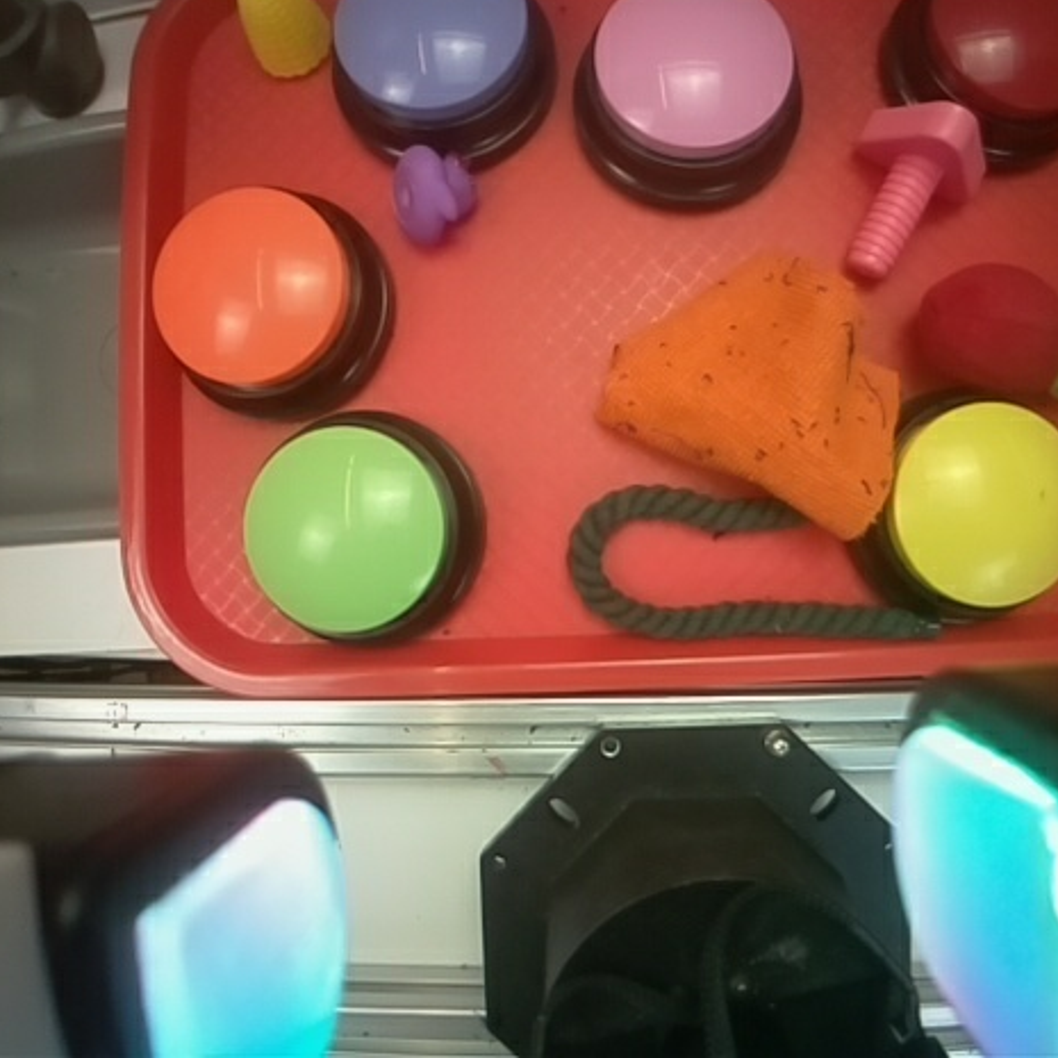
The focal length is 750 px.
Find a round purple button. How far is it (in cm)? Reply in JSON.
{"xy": [435, 42], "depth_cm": 25.8}
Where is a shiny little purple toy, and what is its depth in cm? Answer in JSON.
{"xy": [431, 192], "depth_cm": 27.3}
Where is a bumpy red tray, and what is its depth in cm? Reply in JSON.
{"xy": [551, 629], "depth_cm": 28.9}
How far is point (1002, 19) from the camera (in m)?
0.263
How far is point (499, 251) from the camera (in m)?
0.292
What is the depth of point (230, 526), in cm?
29.3
